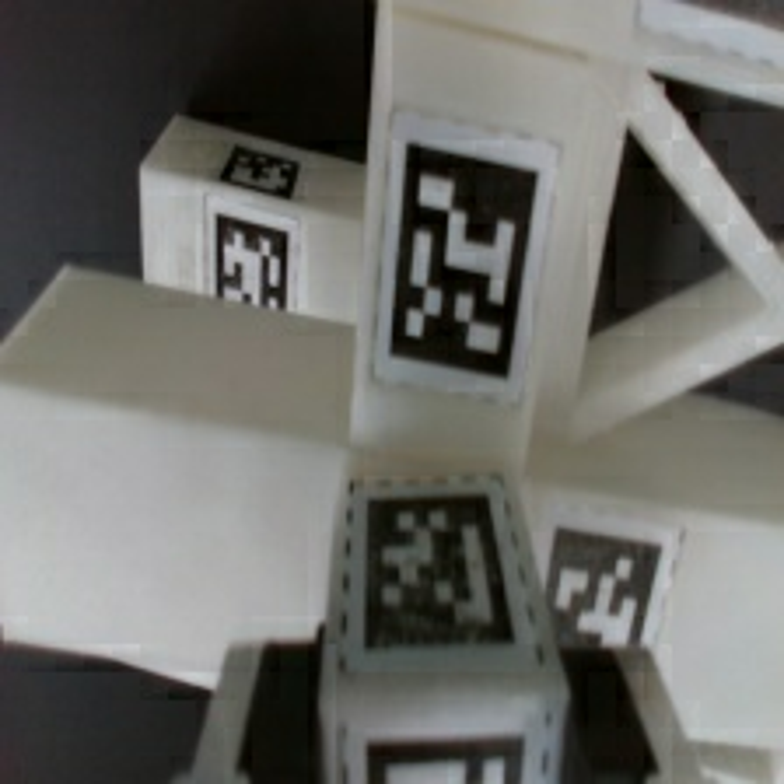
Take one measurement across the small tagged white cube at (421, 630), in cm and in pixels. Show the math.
Physical span ≈ 2.7 cm
Opposite edges: (327, 630), (547, 630)
Span in the image = 547 - 327 = 220 px
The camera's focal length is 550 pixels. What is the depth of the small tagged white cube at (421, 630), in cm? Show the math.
Depth = focal length * physical span / span in the image = 550 * 2.7 / 220 = 6.8 cm
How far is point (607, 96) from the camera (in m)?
0.088
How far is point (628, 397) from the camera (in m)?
0.106
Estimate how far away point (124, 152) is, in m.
0.179
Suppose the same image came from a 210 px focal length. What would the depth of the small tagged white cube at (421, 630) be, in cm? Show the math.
Depth = focal length * physical span / span in the image = 210 * 2.7 / 220 = 2.6 cm
